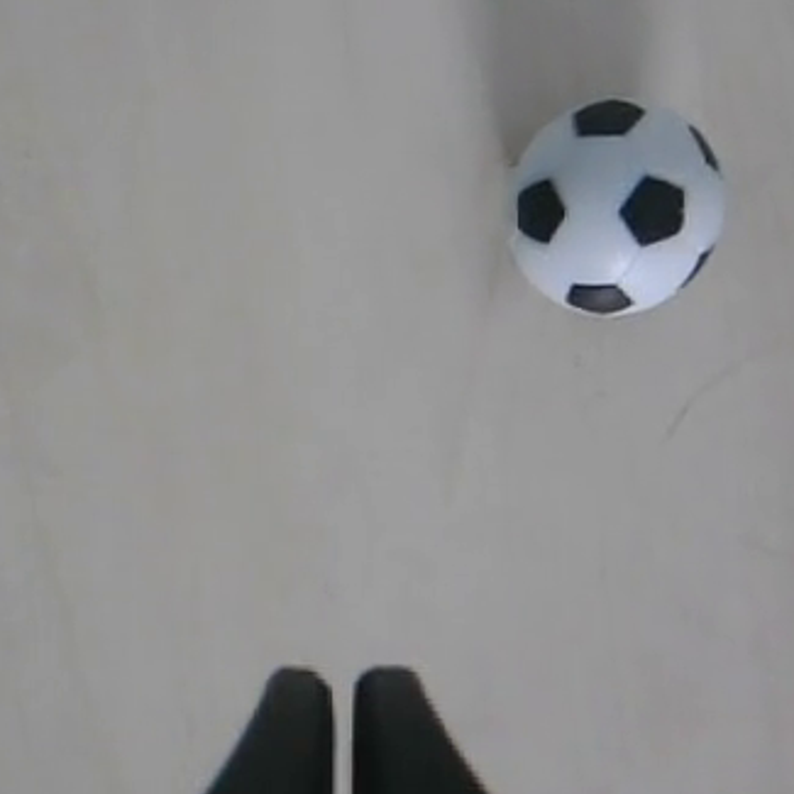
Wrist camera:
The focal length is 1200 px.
What's the distance from my viewpoint to the soccer ball at 619,184 (centimetres)?
Answer: 18.5 centimeters
Grasp planning: width of the soccer ball at 619,184 (centimetres)?
Answer: 3.3 centimeters
